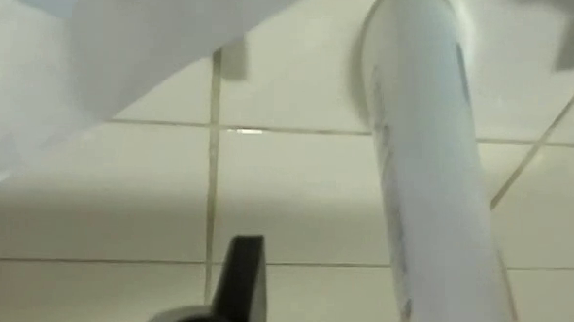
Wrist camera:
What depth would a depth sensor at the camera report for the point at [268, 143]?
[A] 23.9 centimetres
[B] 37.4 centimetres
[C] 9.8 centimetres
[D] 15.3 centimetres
[A] 23.9 centimetres
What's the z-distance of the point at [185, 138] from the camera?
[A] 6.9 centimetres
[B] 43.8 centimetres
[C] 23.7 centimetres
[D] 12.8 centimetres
[C] 23.7 centimetres
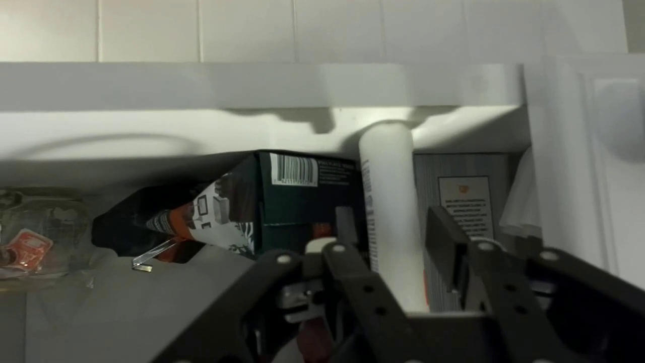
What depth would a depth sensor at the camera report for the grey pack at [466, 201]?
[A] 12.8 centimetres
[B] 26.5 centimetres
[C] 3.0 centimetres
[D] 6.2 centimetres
[B] 26.5 centimetres
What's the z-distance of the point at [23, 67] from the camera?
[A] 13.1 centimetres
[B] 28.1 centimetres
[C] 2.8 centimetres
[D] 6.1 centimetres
[A] 13.1 centimetres
